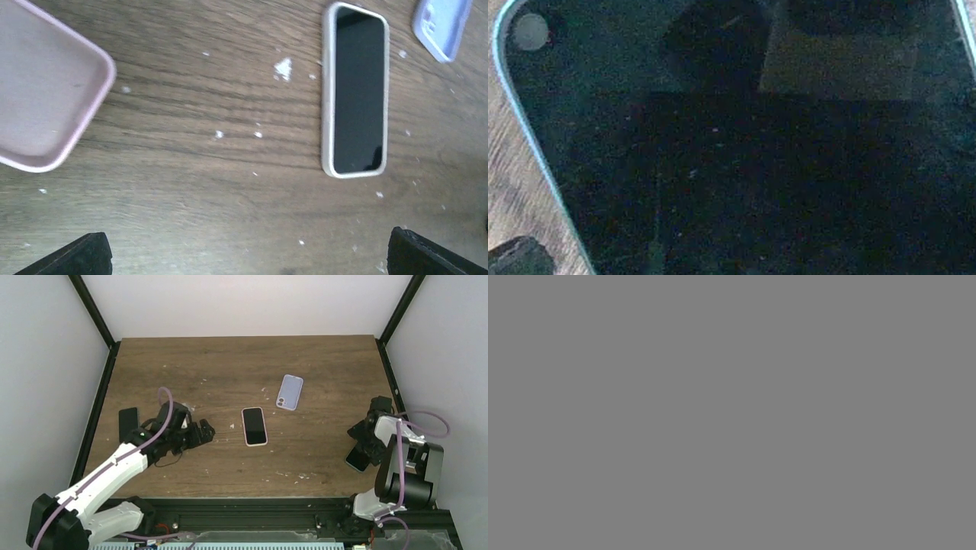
end effector lateral offset to the teal-rimmed phone at pixel (775, 147): left 0.005 m
